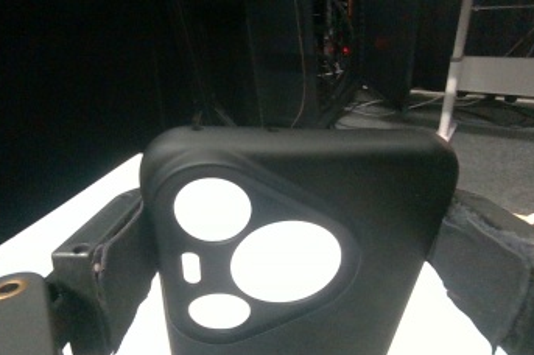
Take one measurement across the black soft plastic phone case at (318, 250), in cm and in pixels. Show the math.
Real span: about 6.9 cm
Endpoints: (159, 250), (428, 250)
Apparent span = 428 - 159 = 269 px
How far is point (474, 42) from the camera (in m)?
1.528
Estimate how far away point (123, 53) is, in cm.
124.7
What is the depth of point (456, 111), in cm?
182.0
